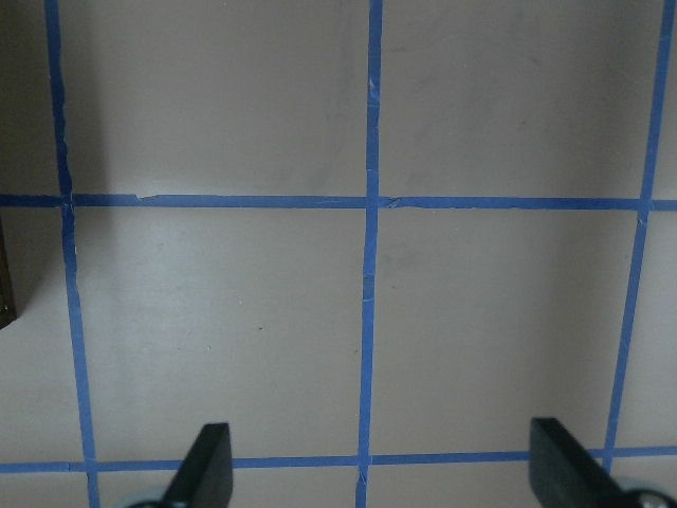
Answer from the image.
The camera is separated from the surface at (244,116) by forty-one centimetres.
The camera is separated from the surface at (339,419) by forty-seven centimetres.
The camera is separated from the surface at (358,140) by forty-two centimetres.
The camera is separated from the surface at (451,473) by forty-nine centimetres.
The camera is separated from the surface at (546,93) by forty-two centimetres.
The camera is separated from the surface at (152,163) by forty-one centimetres.
